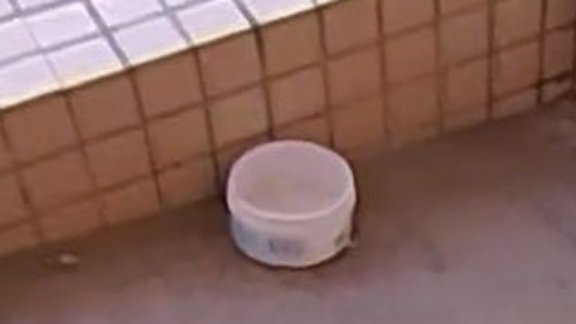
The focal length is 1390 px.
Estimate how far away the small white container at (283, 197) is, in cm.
109.9
